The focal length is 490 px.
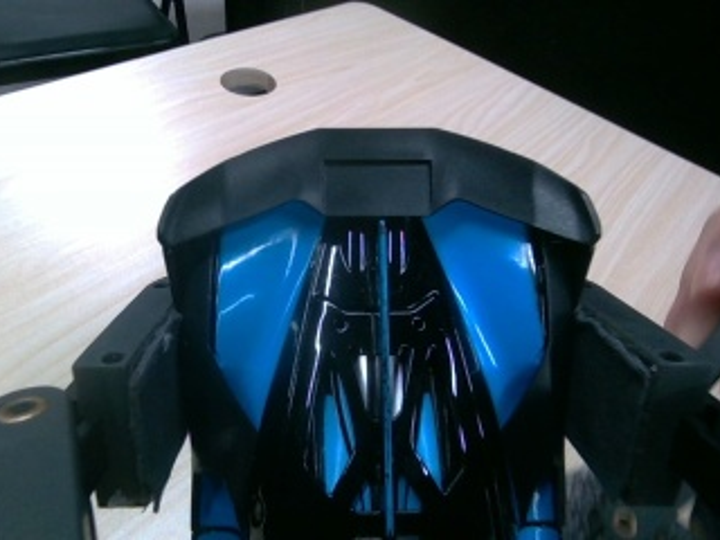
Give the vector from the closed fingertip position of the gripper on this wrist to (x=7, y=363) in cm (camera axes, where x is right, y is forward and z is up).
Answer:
(-16.9, 10.6, -3.8)

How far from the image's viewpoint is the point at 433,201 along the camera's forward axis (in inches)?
3.02

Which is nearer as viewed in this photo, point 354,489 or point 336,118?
point 354,489

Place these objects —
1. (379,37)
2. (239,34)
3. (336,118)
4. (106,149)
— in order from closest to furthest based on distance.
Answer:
(106,149) → (336,118) → (239,34) → (379,37)

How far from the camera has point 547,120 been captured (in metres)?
0.478

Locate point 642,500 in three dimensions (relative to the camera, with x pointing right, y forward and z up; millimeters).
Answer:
(40, 72, -33)

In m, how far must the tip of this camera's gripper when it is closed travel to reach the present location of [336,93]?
0.367

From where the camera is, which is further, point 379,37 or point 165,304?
point 379,37

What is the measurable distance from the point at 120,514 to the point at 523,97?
0.486 metres

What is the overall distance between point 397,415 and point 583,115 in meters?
0.500

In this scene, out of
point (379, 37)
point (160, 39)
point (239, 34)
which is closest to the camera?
point (239, 34)

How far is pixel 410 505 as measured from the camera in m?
0.077

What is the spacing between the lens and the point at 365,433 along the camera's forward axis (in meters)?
0.077

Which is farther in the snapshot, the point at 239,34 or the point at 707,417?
the point at 239,34

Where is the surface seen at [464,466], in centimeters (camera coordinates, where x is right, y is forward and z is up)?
(1.6, 7.8, -3.1)

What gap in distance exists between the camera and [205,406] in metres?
0.077

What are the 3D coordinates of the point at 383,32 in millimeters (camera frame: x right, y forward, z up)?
(25, 545, 264)

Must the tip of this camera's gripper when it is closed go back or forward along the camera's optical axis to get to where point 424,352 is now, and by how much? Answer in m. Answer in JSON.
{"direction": "back", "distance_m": 0.036}

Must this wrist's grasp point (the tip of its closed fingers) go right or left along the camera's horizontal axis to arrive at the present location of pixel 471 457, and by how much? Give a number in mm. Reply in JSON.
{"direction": "right", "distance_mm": 17}

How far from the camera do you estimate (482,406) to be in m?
0.078

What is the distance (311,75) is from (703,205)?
0.355 m

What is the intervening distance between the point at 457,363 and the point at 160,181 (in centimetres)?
29.7

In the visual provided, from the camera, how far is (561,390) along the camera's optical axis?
0.081 metres

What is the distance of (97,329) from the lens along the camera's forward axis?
241 mm

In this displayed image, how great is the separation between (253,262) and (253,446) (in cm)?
2.9

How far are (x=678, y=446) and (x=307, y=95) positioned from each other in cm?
41.2

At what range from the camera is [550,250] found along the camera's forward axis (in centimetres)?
7.9
